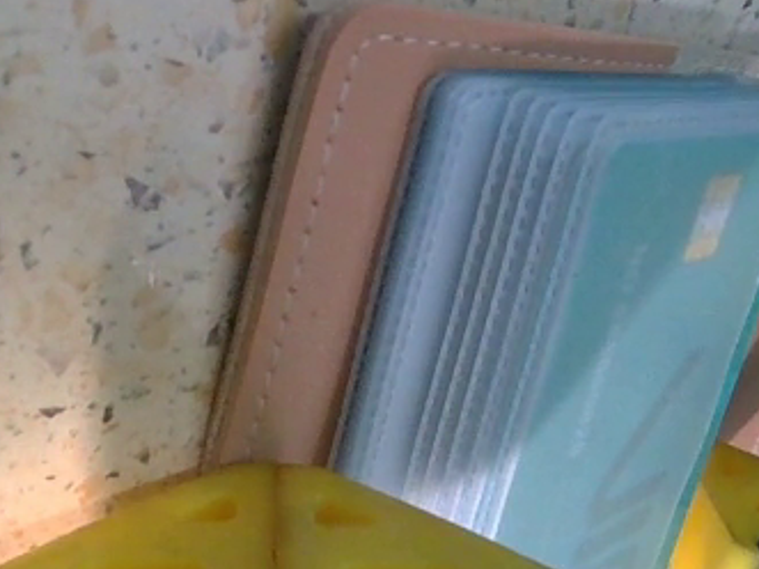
How far are the tips of the gripper jaws from the credit cards at pixel (606, 304)? A rough figure will do.
0.04 meters

